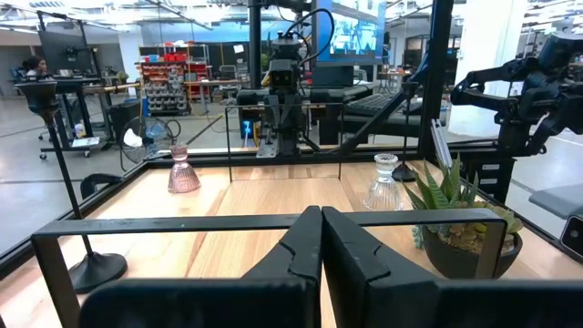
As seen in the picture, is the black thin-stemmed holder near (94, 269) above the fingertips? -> No.
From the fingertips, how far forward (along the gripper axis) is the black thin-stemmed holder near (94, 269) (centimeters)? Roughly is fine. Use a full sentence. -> The approach-axis offset between the TCP and the black thin-stemmed holder near (94, 269) is 18 centimeters.
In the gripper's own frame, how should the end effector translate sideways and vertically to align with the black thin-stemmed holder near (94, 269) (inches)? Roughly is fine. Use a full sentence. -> In the gripper's frame, pointing the fingers straight at the black thin-stemmed holder near (94, 269) calls for a shift of 10 inches to the left and 7 inches down.
